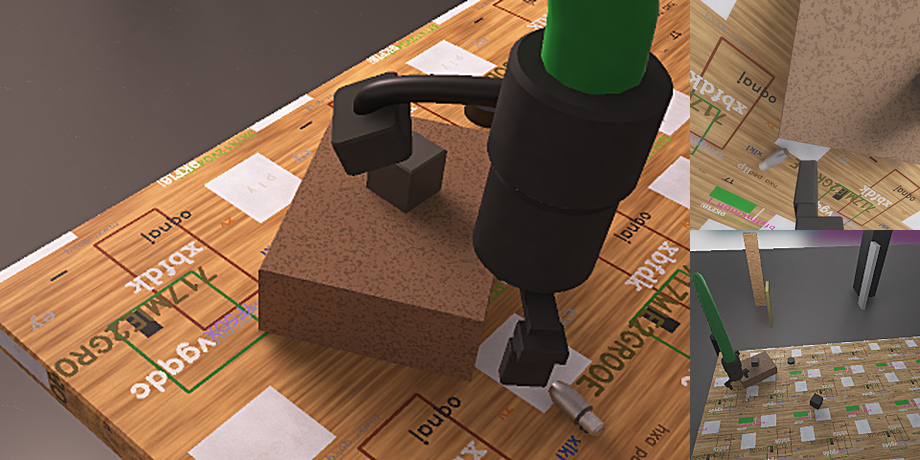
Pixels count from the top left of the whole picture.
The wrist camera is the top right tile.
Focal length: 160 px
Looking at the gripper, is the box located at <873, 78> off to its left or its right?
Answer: Right.
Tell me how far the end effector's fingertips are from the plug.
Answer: About 8.2cm.
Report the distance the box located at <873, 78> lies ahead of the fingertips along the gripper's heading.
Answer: About 3.1cm.
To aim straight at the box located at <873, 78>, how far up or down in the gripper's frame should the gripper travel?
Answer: 5.3cm up.
